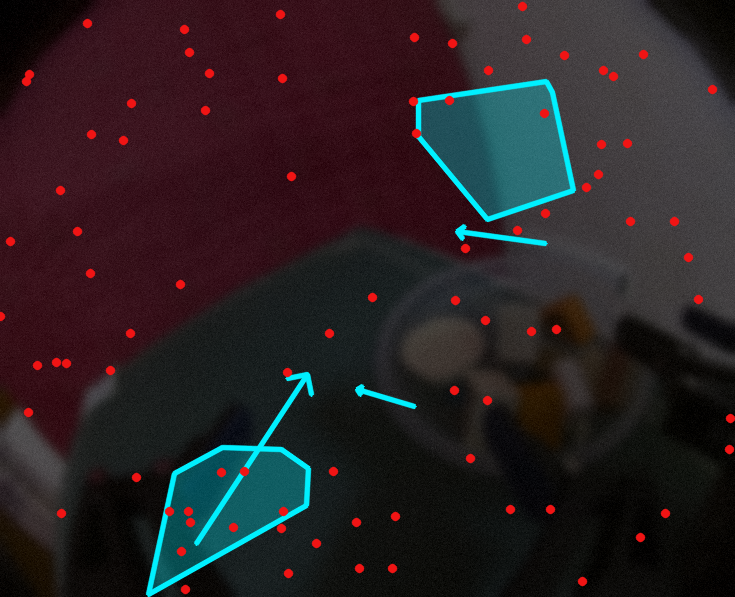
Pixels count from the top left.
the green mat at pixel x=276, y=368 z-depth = 0.30 m
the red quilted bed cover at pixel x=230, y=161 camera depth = 0.45 m
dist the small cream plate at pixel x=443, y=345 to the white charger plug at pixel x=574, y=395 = 0.11 m
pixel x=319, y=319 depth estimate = 0.35 m
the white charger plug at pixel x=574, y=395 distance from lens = 0.14 m
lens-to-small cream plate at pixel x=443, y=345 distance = 0.22 m
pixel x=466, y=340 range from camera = 0.22 m
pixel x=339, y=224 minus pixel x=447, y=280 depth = 0.33 m
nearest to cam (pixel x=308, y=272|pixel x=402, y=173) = pixel x=308, y=272
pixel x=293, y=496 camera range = 0.17 m
